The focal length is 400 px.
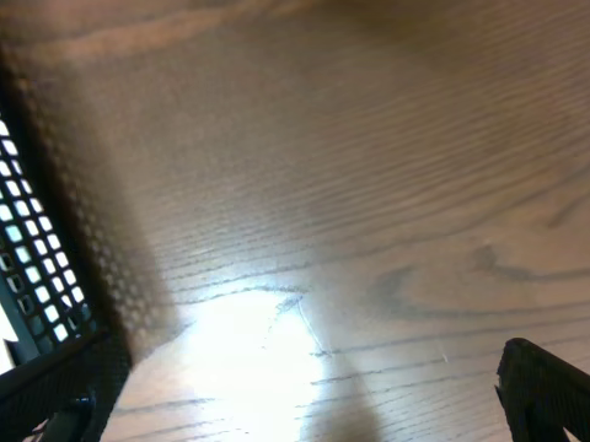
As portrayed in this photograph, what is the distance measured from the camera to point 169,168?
0.872 feet

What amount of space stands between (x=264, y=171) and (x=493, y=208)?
156 millimetres

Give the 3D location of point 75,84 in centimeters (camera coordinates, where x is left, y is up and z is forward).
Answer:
(14.0, 8.8, 25.7)

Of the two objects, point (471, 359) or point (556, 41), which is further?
point (471, 359)

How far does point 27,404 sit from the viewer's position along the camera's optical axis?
0.225 feet

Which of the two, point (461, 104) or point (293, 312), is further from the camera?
point (293, 312)

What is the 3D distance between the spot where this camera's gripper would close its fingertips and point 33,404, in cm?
5.4

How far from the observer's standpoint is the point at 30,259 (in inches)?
8.79

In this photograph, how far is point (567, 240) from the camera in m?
0.267

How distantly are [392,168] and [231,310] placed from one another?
0.486 ft

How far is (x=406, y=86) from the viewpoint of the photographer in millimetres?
251

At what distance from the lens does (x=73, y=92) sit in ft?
0.847

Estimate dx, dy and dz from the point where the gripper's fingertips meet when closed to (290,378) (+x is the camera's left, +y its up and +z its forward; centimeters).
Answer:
(0.6, -8.2, 19.9)

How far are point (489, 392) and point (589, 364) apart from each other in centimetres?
7.5

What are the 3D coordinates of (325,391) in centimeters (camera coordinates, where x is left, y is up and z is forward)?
(-2.2, -12.6, 29.5)

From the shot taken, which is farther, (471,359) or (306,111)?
(471,359)

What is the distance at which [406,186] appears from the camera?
0.263m

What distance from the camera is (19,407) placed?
2.65 inches

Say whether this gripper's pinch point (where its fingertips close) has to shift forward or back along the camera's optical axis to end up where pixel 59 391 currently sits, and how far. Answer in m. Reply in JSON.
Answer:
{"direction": "back", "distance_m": 0.019}

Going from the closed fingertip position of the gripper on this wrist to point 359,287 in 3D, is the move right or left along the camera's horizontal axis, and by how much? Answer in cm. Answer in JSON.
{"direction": "right", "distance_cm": 4.2}

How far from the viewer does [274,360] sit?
291 mm

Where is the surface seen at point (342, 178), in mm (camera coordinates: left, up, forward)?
(-31, 28, 264)

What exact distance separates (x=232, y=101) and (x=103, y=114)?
0.276 ft

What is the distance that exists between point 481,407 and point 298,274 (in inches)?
6.81

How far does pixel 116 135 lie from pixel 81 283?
10.0cm
